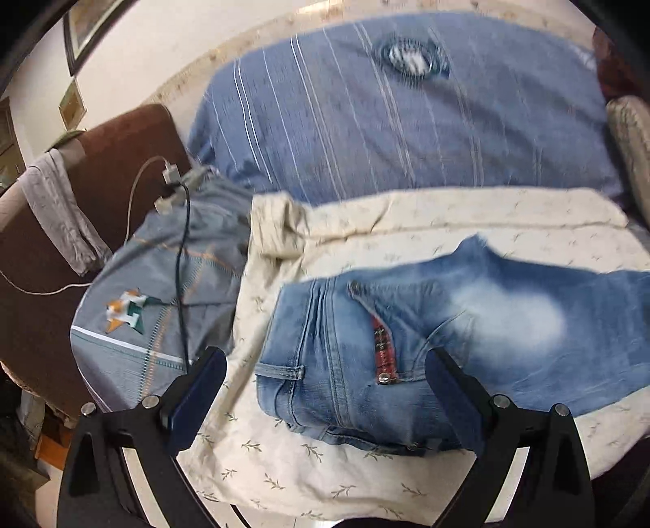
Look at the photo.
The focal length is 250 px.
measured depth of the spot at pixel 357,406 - 18.2 cm
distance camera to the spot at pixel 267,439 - 22.1 cm
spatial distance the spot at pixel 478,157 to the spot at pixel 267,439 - 58.0 cm
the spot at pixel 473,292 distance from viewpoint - 24.3 cm
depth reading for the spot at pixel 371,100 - 39.8 cm
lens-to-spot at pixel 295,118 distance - 44.9 cm
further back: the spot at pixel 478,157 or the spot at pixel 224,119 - the spot at pixel 224,119
